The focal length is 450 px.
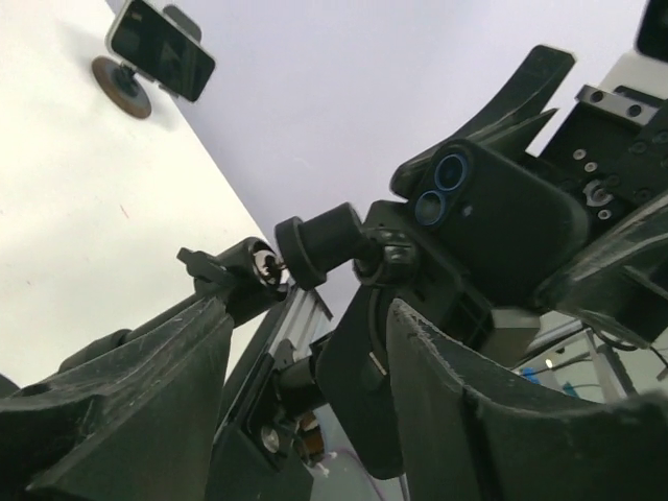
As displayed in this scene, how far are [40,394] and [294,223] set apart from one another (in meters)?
0.105

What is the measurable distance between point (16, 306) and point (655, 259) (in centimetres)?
38.3

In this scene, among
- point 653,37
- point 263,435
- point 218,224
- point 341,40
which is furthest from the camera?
point 341,40

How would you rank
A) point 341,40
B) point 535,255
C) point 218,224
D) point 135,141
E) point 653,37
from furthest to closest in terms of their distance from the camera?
point 341,40 > point 218,224 > point 135,141 > point 653,37 > point 535,255

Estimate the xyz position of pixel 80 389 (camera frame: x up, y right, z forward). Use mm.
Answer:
(-23, -41, 71)

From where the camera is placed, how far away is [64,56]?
1.712 feet

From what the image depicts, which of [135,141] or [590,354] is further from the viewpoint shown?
[590,354]

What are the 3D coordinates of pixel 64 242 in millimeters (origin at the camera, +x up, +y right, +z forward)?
(7, -234, 384)

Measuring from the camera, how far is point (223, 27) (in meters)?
0.731

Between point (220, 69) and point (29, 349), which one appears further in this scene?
point (220, 69)

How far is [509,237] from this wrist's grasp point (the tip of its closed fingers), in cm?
7.9

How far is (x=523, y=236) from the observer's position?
163mm

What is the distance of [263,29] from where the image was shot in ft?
2.383

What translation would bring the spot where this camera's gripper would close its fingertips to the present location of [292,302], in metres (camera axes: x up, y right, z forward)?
(-0.067, -0.059, 0.599)

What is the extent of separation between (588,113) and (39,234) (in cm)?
40.1

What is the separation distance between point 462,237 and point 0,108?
1.404 ft

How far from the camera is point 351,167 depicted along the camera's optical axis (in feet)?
2.547

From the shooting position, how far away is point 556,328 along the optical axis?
68.4 cm

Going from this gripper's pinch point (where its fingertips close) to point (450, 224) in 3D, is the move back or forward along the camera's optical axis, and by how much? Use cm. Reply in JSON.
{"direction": "forward", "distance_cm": 3.9}

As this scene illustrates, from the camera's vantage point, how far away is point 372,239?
18.1cm

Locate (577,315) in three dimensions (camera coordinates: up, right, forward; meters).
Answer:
(-0.025, 0.092, 0.172)

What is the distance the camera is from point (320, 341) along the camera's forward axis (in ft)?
1.883

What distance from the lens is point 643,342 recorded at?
0.634 feet

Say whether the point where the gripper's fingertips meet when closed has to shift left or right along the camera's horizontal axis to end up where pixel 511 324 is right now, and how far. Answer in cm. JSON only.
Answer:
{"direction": "right", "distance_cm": 7.0}

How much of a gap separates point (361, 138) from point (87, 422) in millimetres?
736

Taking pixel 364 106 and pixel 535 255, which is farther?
pixel 364 106

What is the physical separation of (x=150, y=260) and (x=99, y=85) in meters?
0.257
